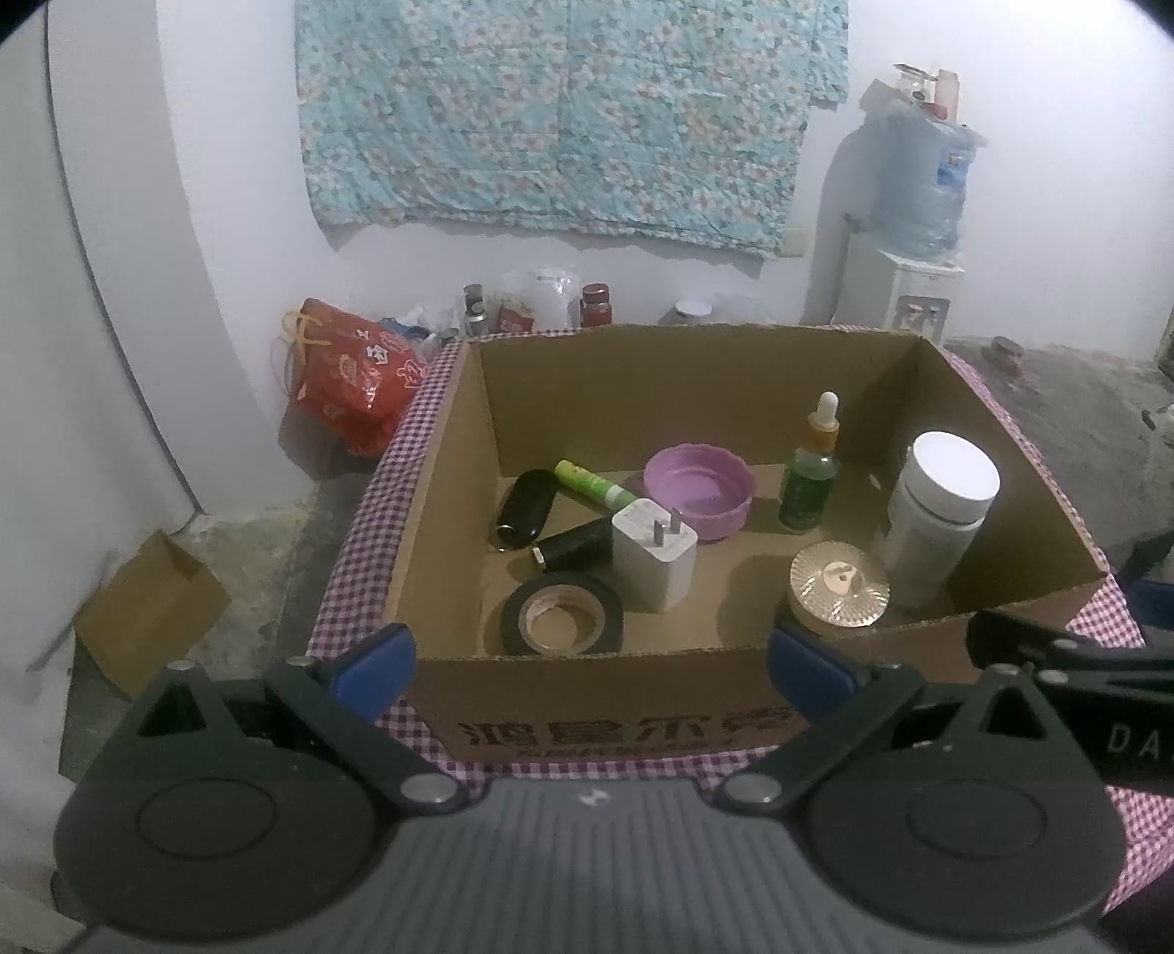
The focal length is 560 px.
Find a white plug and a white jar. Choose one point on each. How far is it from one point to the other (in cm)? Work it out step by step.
White plug: at (654, 548), depth ≈ 27.9 cm
White jar: at (947, 485), depth ≈ 22.2 cm
Difference across the image ≈ 13.9 cm
Depth difference = 27.9 − 22.2 = 5.7 cm
Total distance = √(difference across the image² + depth difference²) = √(13.9² + 5.7²) = 15.0 cm
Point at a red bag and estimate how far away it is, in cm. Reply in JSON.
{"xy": [360, 372], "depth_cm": 94.8}
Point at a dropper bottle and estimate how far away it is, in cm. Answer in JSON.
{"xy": [813, 468], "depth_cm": 31.0}
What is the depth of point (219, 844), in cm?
4.2
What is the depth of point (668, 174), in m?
1.21
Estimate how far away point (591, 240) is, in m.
1.33
